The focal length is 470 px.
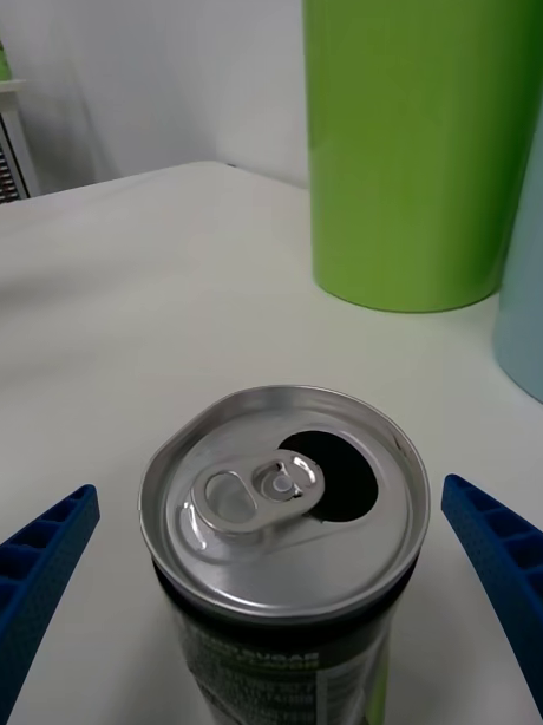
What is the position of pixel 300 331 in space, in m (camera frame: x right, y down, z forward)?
(0.020, -0.021, 0.319)

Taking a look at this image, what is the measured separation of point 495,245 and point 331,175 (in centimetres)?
12.0

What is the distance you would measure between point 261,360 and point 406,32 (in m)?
0.193

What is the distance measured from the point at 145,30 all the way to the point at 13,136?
1499 mm

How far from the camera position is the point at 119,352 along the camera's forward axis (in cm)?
31.3

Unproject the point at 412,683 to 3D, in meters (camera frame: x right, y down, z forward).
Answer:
(0.044, 0.100, 0.144)

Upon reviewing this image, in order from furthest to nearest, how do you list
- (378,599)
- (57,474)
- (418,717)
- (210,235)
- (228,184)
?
(228,184), (210,235), (57,474), (418,717), (378,599)

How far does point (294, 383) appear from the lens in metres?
0.273

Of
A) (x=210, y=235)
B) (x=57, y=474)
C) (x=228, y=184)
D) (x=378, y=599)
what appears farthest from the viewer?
(x=228, y=184)

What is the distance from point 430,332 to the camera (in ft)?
1.006

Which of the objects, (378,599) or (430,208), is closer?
(378,599)

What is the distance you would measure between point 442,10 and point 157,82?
0.739 meters

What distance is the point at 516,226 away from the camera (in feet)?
0.799

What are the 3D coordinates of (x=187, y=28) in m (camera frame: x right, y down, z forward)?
(-0.125, -0.494, 0.678)

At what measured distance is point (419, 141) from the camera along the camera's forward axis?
26.3 cm

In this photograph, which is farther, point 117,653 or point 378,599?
point 117,653

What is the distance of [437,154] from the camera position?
0.265m

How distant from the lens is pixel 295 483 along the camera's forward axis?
3.34 inches

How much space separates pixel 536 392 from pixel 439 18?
196 mm

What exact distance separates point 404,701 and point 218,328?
0.241 meters

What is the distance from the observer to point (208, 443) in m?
0.094

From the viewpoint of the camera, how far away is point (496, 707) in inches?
5.41
